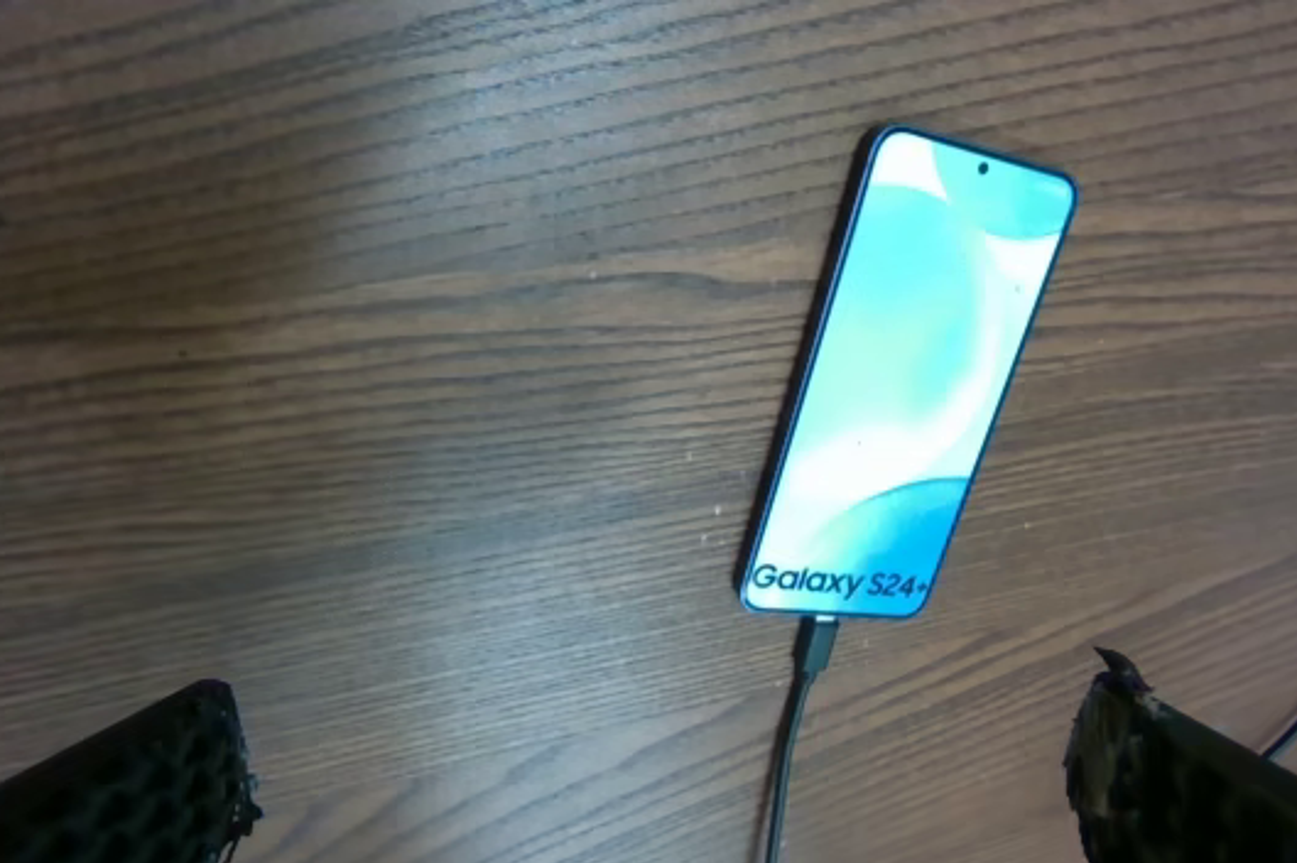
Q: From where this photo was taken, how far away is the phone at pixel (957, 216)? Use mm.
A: Approximately 236 millimeters.
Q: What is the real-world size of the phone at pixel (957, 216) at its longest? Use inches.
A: Approximately 6.1 inches.
